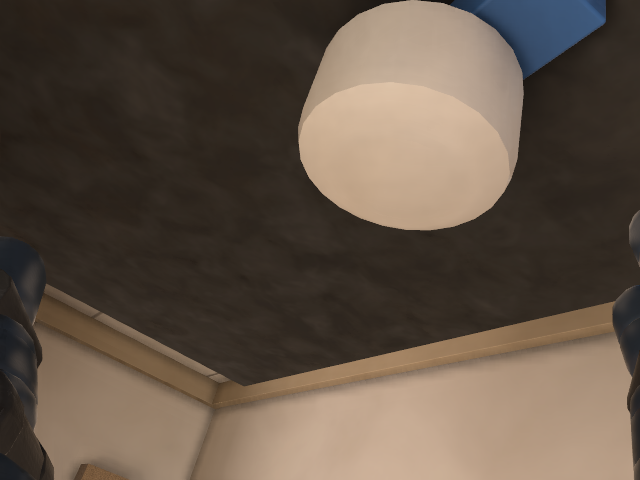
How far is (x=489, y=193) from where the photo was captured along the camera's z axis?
0.899 feet

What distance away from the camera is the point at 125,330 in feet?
7.115

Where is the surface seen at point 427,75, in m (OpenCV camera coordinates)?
(0.043, -0.066, 0.241)

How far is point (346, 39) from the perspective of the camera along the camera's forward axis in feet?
0.898

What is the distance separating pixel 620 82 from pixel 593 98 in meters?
0.016

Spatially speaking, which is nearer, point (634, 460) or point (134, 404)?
point (634, 460)

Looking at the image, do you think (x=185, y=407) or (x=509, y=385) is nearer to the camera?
(x=509, y=385)

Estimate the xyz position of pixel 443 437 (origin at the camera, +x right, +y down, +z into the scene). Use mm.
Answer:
(289, 462, 1399)

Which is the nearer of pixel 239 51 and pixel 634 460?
pixel 634 460

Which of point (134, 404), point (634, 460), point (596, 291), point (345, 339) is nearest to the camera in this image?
point (634, 460)

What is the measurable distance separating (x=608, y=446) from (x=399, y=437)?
1.788 ft

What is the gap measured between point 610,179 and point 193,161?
29.5cm

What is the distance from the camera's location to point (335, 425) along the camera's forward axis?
1.734m

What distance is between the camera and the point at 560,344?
4.224 ft

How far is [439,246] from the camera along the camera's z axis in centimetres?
47.4

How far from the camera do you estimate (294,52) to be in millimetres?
354

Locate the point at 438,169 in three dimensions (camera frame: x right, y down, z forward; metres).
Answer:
(0.052, -0.031, 0.264)

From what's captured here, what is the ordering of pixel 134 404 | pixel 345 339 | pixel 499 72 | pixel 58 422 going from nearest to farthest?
pixel 499 72, pixel 345 339, pixel 58 422, pixel 134 404

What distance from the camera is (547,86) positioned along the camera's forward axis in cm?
32.9

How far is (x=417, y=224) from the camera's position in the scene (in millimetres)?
300

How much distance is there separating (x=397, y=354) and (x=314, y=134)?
141.8cm

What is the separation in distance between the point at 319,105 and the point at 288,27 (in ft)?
0.334

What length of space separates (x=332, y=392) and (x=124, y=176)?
143.9 centimetres
